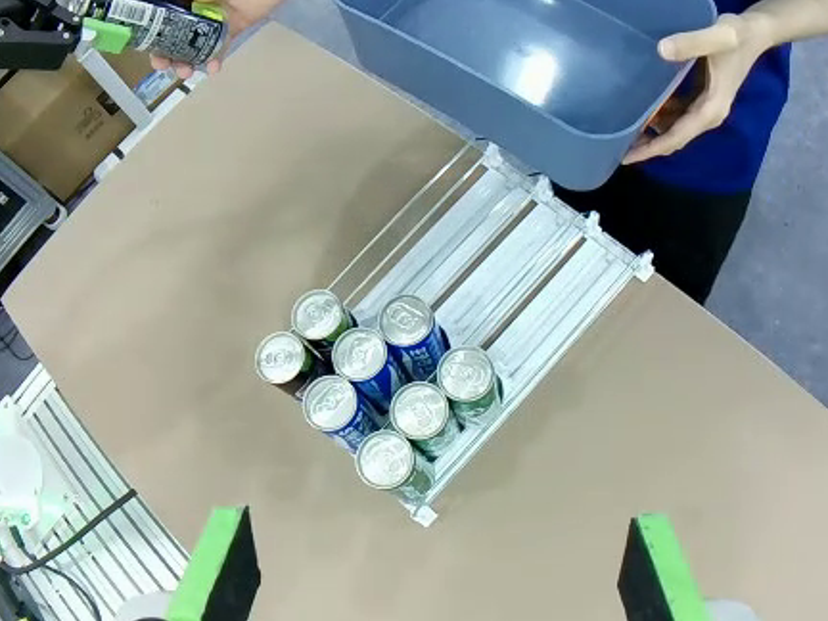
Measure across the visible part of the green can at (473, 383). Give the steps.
Real size ~ 4.5 cm
Opposite edges: (450, 395), (496, 372)
Size in pixels = sqrt((496 - 450)**2 + (395 - 372)**2) = 51 px
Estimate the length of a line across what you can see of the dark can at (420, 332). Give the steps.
Real size ~ 4.5 cm
Opposite edges: (395, 350), (436, 322)
Size in pixels = sqrt((436 - 395)**2 + (350 - 322)**2) = 50 px
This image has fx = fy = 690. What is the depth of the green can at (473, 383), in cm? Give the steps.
Depth = focal length * real size / size in pixels = 690 * 4.5 / 51 = 60.9 cm
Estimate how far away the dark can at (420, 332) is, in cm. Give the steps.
Depth = focal length * real size / size in pixels = 690 * 4.5 / 50 = 62.1 cm
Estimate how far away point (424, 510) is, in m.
0.702
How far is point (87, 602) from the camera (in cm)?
86.6
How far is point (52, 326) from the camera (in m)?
0.861
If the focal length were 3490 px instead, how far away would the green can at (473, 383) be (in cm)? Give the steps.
Depth = focal length * real size / size in pixels = 3490 * 4.5 / 51 = 307.9 cm
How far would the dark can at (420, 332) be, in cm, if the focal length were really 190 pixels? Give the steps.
Depth = focal length * real size / size in pixels = 190 * 4.5 / 50 = 17.1 cm
